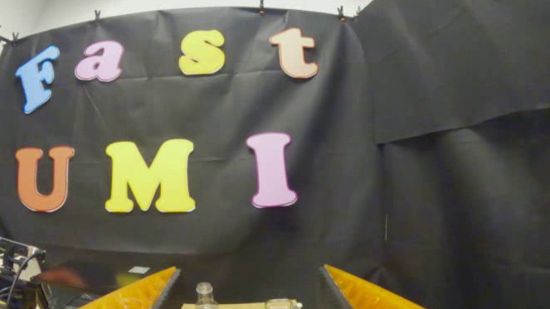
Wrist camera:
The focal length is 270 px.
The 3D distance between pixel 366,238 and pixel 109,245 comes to 1.025 m.
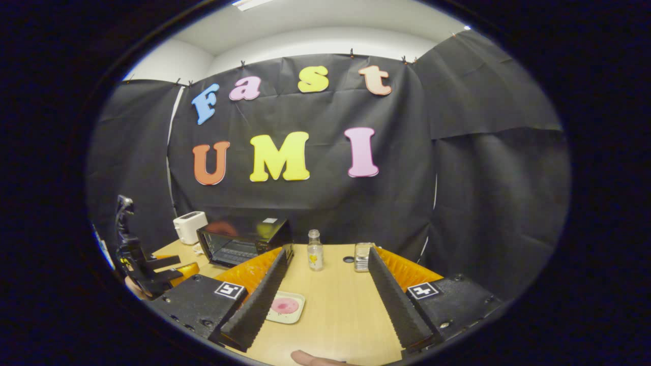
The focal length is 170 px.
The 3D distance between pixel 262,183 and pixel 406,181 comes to 0.842 m.
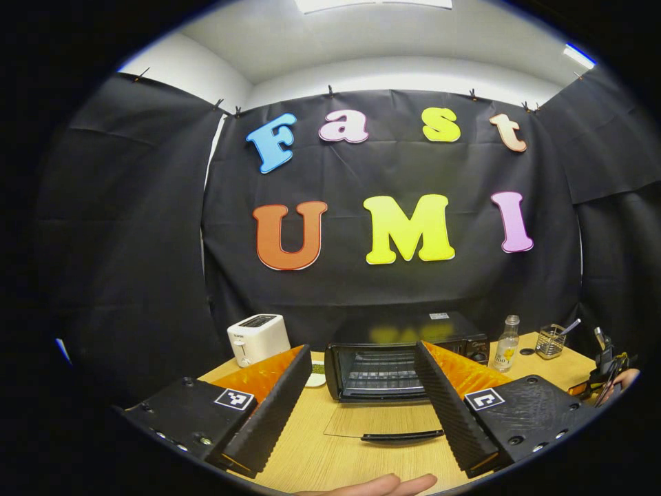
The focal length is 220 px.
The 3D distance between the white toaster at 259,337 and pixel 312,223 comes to 0.504 m.
